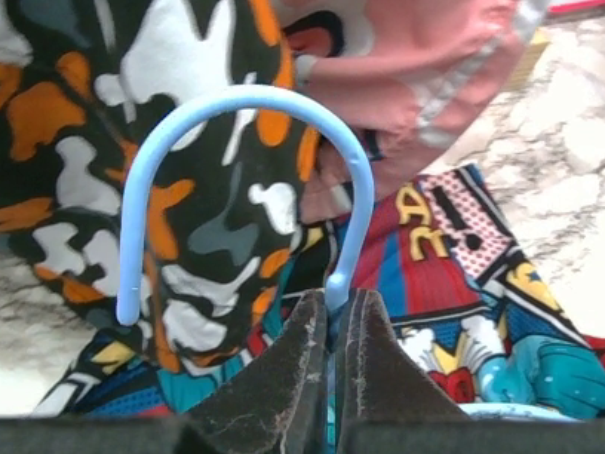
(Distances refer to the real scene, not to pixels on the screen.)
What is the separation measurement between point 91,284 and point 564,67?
1.437ft

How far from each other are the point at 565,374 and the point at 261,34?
24.8cm

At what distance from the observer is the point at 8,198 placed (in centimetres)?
25.8

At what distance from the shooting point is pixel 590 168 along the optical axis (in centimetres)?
49.0

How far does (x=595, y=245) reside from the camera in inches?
17.67

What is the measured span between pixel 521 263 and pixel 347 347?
0.329m

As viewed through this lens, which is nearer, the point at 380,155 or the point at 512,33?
the point at 512,33

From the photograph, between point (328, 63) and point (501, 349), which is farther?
point (501, 349)

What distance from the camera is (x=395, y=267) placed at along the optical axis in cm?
39.8

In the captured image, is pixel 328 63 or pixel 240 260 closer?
pixel 240 260

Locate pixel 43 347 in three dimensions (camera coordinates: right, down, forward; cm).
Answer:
(-13.3, 6.3, 35.1)

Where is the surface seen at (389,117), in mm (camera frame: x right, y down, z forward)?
(41, -51, 297)

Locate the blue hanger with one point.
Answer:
(246,98)

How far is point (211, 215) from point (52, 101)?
0.069 meters

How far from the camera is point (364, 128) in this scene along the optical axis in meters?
0.320

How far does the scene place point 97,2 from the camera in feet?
0.521

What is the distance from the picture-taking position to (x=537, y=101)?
0.520 meters

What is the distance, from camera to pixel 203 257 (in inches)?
8.66
